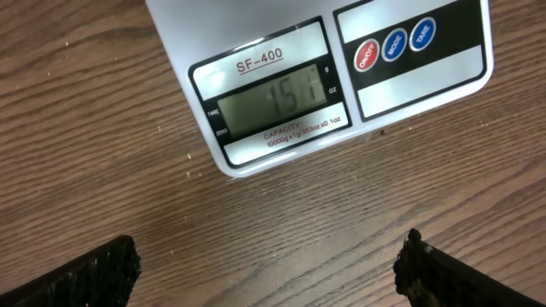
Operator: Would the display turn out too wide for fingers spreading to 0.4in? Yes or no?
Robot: Yes
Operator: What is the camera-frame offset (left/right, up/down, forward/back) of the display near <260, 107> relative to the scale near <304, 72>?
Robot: Left by 0.8in, down by 0.7in, forward by 0.1in
